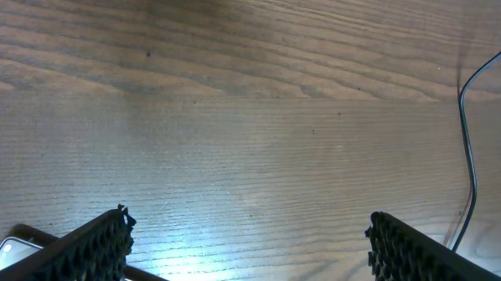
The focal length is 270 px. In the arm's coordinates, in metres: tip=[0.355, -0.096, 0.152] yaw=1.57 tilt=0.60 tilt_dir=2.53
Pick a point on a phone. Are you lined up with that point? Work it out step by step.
Phone: pixel (16, 248)
Where the gripper would land if lowered vertically: (188, 170)
Gap right in the image: about -0.125 m
Gap up in the image: about -0.054 m
Image right, in the arm's axes = (cos(yaw), sin(yaw)) = (cos(1.57), sin(1.57)) = (0.001, 1.000)
Image up, in the arm's axes = (-sin(yaw), cos(yaw)) = (-1.000, 0.001)
Move = gap right * image right + gap up * image up = -0.125 * (0.001, 1.000) + (-0.054) * (-1.000, 0.001) = (0.054, -0.125) m
Goal = tip + move = (0.355, -0.096) + (0.054, -0.125) = (0.409, -0.221) m
Length of the move = sqrt(0.054^2 + (-0.125)^2) = 0.136 m
Lined up (within 0.02 m)? 0.136 >= 0.02, so no
